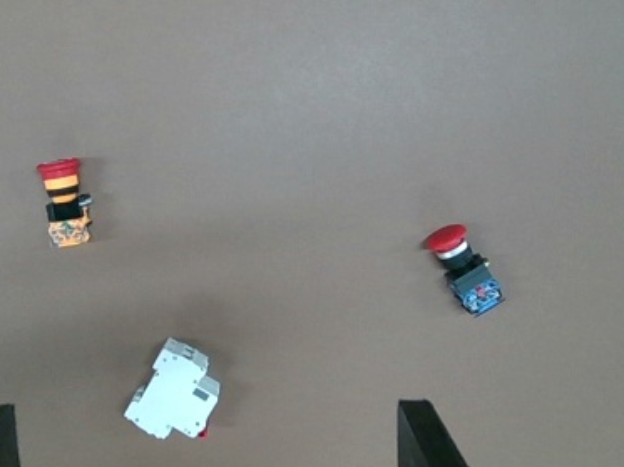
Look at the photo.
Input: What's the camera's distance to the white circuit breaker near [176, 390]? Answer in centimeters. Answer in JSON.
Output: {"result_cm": 58.1}
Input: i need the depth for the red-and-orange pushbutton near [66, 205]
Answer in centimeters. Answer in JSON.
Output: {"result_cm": 58.0}
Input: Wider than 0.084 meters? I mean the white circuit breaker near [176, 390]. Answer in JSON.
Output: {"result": false}
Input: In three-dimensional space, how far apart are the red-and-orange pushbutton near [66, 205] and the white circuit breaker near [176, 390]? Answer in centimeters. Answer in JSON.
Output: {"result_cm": 19.4}
